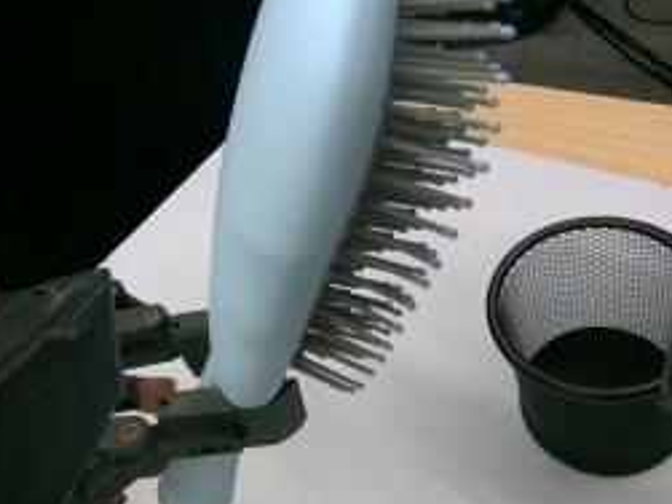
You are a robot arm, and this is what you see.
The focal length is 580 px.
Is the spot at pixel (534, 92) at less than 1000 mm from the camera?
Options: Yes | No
Yes
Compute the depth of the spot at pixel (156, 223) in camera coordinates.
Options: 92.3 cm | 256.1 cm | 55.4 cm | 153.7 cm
55.4 cm
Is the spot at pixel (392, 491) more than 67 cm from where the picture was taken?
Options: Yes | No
No
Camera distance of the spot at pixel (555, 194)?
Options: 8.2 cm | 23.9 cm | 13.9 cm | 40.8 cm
40.8 cm
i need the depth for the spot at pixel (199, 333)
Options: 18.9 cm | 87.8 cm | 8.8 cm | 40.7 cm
18.9 cm
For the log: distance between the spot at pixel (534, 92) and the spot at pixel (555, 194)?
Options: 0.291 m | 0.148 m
0.148 m
